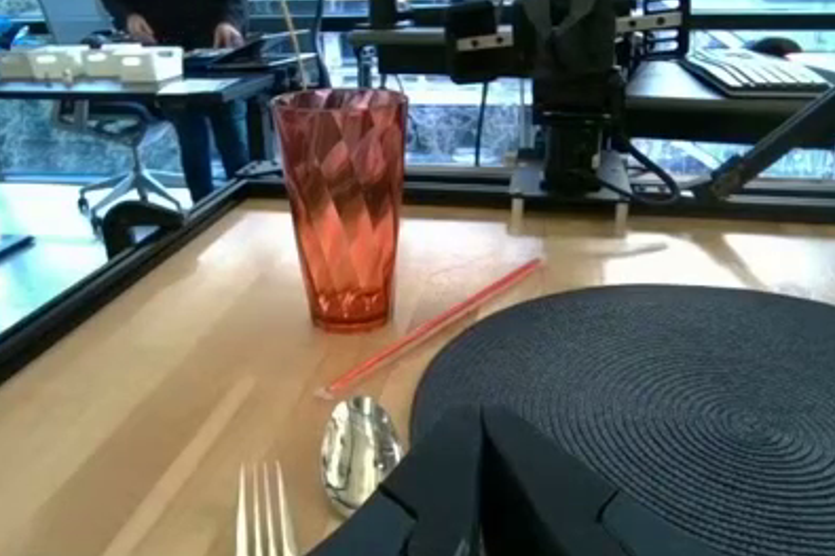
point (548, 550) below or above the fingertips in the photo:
below
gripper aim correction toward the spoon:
35 millimetres to the left, 132 millimetres down
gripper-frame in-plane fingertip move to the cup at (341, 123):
53 millimetres to the left, 22 millimetres up
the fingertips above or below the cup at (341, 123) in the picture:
below
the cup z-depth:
444 millimetres
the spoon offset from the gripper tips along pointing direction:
215 millimetres
